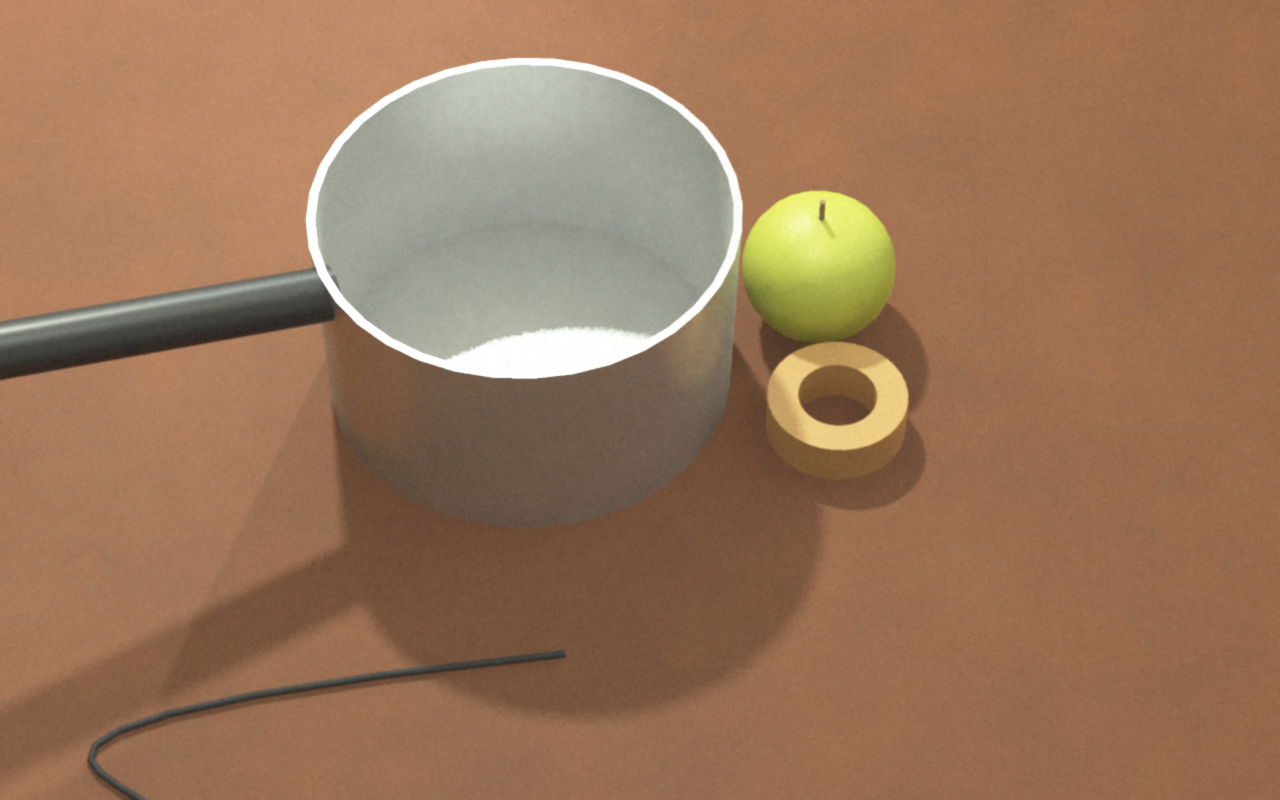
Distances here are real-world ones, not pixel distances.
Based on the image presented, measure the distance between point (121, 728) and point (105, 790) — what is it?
1.04 inches

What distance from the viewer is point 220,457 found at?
54.03 inches

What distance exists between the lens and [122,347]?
50.26 inches

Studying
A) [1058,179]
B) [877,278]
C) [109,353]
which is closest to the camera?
[109,353]

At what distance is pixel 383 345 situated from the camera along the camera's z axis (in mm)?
1288

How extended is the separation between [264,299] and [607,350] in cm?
16.9

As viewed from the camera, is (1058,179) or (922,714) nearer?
(922,714)

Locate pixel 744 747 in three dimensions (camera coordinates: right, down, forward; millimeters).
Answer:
(39, 131, 1283)

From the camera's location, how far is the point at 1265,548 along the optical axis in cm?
134.4

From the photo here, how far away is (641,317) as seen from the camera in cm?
141.5

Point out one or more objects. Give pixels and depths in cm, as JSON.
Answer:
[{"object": "pot", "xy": [495, 276], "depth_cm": 143.0}]

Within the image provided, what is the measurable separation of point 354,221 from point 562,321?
0.097 metres

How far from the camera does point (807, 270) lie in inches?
53.93

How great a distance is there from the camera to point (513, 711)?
1293mm

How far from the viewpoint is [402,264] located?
1.434 m

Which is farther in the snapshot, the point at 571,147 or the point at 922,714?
the point at 571,147

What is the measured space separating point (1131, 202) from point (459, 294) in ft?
0.959

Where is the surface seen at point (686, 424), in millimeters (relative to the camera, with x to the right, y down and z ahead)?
(18, 10, 1346)
